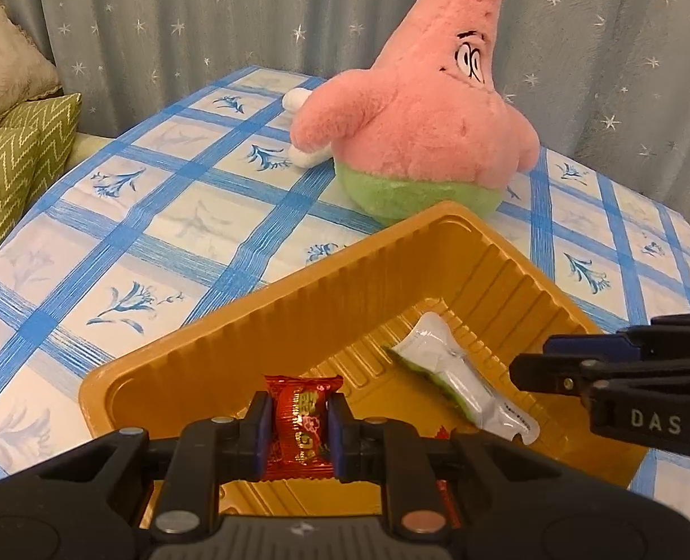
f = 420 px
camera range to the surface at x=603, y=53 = 439 mm
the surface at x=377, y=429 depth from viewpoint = 101 mm
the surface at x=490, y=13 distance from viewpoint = 282 mm
